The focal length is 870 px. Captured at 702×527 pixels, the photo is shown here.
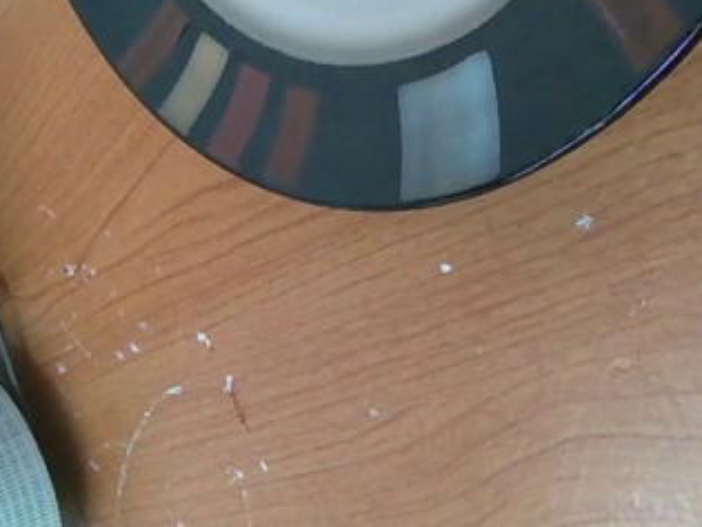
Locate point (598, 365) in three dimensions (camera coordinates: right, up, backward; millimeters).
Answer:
(58, -23, -207)

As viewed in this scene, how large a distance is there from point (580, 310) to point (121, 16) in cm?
14.6

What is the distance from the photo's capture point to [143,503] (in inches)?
14.85

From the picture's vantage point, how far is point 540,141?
16.4 cm

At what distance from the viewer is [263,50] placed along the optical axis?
219mm

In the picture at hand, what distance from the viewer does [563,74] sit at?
6.29 inches

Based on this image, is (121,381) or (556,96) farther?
(121,381)

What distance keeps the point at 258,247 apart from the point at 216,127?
5.5cm

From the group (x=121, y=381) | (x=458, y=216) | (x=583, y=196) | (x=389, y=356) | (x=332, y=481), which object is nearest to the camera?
(x=583, y=196)

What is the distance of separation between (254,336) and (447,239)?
9.1 centimetres

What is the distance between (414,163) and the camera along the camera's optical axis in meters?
0.188

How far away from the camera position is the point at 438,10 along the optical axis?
185mm

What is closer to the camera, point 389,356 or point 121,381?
point 389,356

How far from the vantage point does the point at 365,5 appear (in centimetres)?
19.8

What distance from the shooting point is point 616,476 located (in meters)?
0.216

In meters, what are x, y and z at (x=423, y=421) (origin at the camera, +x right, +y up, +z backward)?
(0.020, -0.044, -0.251)

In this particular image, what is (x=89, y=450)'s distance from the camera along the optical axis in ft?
1.291

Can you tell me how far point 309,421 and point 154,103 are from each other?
4.47 inches

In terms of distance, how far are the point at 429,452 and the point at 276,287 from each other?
0.220 feet

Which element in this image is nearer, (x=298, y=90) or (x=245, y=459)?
(x=298, y=90)

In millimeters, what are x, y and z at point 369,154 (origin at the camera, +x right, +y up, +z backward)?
(4, 25, -198)

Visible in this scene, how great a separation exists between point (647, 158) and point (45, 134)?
0.235m

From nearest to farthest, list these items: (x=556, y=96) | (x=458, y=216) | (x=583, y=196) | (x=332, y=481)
1. (x=556, y=96)
2. (x=583, y=196)
3. (x=458, y=216)
4. (x=332, y=481)
